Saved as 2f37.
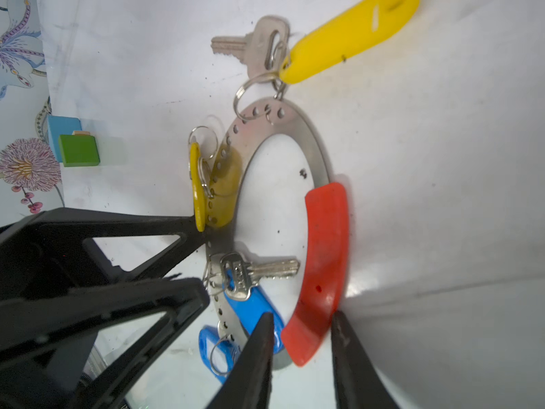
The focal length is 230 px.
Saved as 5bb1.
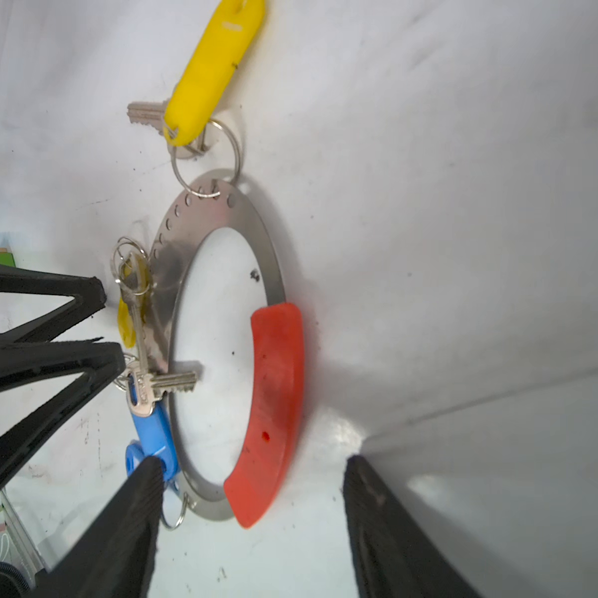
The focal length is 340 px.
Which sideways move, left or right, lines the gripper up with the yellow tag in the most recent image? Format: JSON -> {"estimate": "left"}
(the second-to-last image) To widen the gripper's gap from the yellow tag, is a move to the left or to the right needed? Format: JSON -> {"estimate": "left"}
